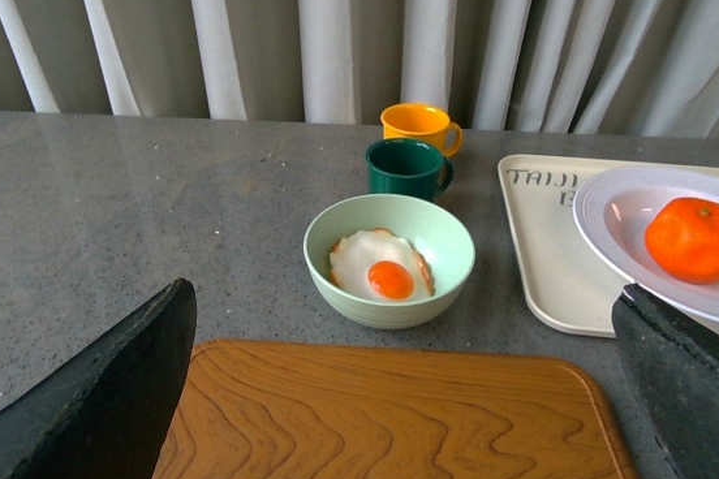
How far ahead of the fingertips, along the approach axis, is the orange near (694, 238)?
Looks like 25.8 cm.
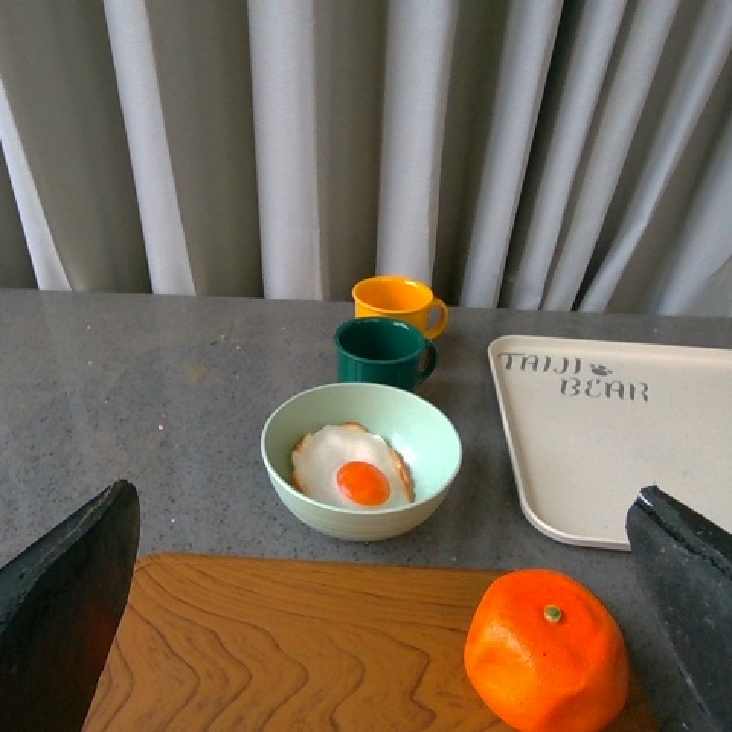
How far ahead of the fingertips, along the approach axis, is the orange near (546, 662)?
Looks like 8.3 cm.
